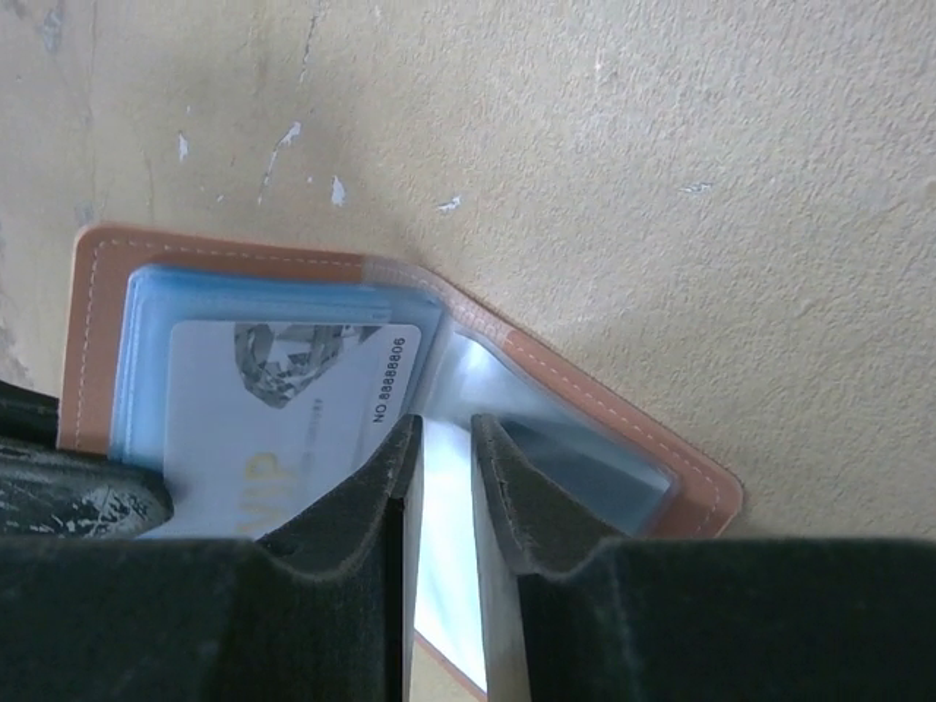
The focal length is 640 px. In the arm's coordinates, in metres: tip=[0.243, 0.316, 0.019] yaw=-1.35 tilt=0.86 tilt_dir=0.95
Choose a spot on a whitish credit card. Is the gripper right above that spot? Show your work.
Whitish credit card: at (275, 395)
Where the gripper would land: (462, 418)
Error right in the image ≈ -0.022 m
Error up in the image ≈ 0.012 m
Image right, in the arm's axes = (cos(yaw), sin(yaw)) = (cos(-1.35), sin(-1.35)) = (0.219, -0.976)
Image up, in the arm's axes = (-sin(yaw), cos(yaw)) = (0.976, 0.219)
Move = error right * image right + error up * image up = -0.022 * (0.219, -0.976) + 0.012 * (0.976, 0.219) = (0.007, 0.024) m
Target = tip + move = (0.243, 0.316) + (0.007, 0.024) = (0.250, 0.340) m
Length of the move = sqrt(0.007^2 + 0.024^2) = 0.025 m
Lined up (within 0.02 m)? 0.025 >= 0.02, so no
